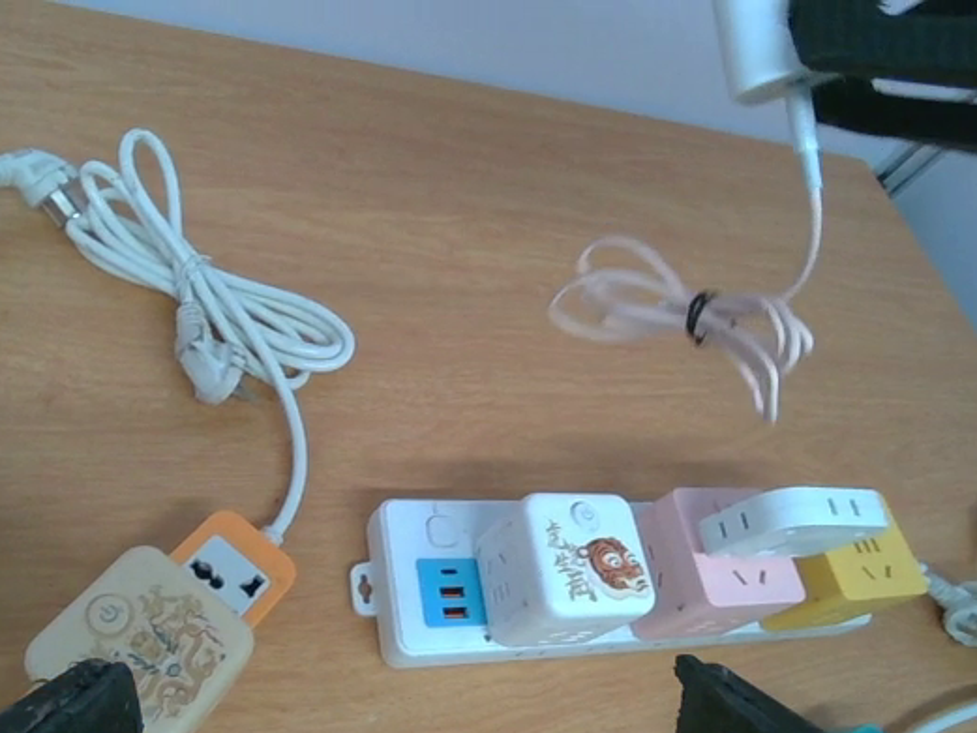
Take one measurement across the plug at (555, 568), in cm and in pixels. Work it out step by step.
Actual span: about 7.4 cm
Endpoints: (482, 580), (643, 555)
Span in pixels = sqrt((643 - 482)^2 + (580 - 555)^2) = 163 px
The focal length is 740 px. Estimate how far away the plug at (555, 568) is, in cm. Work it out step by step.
Distance from the camera = focal length * actual span / span in pixels = 740 * 7.4 / 163 = 33.6 cm
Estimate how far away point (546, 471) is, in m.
0.445
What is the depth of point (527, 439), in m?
0.452
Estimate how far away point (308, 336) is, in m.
0.424
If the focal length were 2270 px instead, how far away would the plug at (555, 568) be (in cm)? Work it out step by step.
Distance from the camera = focal length * actual span / span in pixels = 2270 * 7.4 / 163 = 103.1 cm
